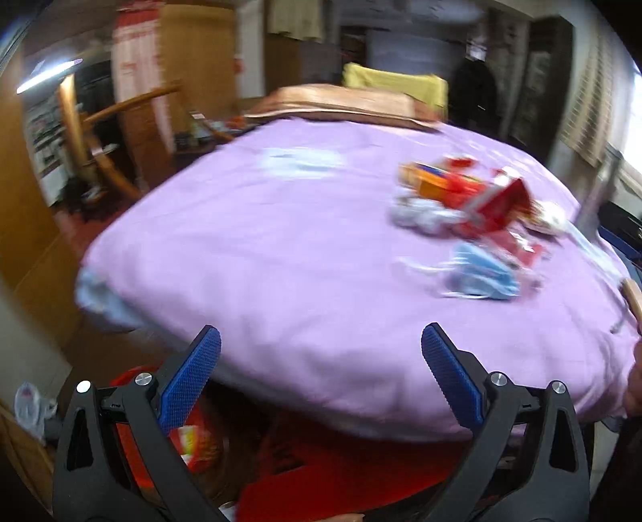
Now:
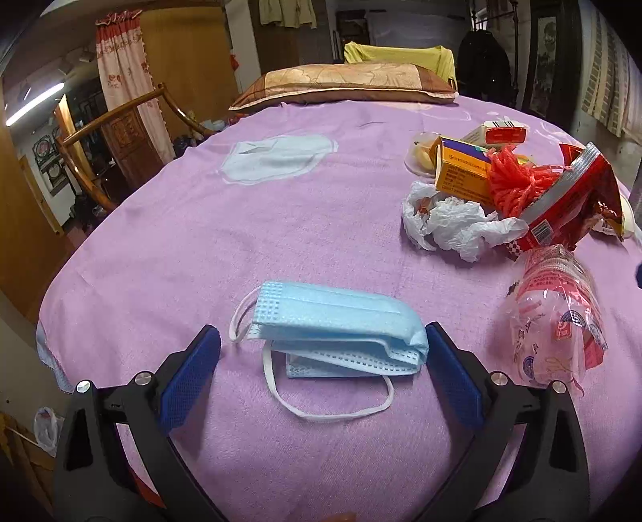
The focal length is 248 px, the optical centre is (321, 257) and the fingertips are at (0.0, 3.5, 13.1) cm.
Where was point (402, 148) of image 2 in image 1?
[393, 167]
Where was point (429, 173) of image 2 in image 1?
[411, 185]
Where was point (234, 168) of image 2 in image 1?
[271, 167]
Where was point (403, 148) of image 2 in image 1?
[394, 167]
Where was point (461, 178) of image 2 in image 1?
[429, 187]
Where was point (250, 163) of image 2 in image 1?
[283, 165]
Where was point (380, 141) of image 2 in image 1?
[378, 160]
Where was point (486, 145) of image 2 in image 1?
[447, 170]
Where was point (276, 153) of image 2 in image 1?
[302, 161]
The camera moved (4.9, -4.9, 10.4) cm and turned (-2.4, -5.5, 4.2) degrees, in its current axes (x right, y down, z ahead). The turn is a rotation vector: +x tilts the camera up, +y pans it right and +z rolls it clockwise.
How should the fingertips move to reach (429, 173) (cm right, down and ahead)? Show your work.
In image 1: (411, 185)
Lens distortion: too large to triangulate
Estimated depth ≈ 22.1 cm
Right of the camera ≈ 10.8 cm
Down from the camera ≈ -8.4 cm
From the fingertips = (right, down, depth) − fingertips = (10.8, -8.4, 22.1) − (0.0, 3.5, 13.1) = (10.8, -11.9, 9.0) cm
Would closing now pinch that exact spot? no
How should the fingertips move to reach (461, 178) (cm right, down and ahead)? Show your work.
In image 1: (429, 187)
Lens distortion: too large to triangulate
Estimated depth ≈ 14.0 cm
Right of the camera ≈ 9.3 cm
Down from the camera ≈ -5.3 cm
From the fingertips = (right, down, depth) − fingertips = (9.3, -5.3, 14.0) − (0.0, 3.5, 13.1) = (9.3, -8.8, 0.9) cm
Would closing now pinch that exact spot? no
